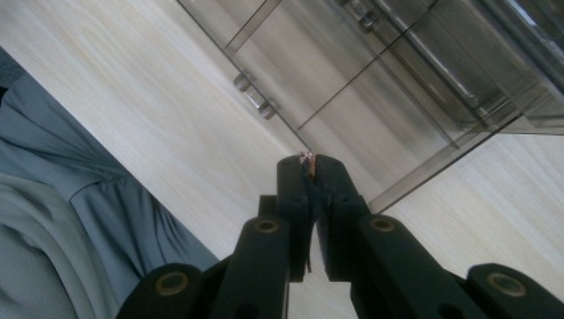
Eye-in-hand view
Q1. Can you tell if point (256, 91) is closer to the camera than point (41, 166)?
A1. Yes

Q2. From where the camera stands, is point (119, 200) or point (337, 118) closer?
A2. point (337, 118)

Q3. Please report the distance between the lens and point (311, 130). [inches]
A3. 9

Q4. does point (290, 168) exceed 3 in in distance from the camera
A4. Yes

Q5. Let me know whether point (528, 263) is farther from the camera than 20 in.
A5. No

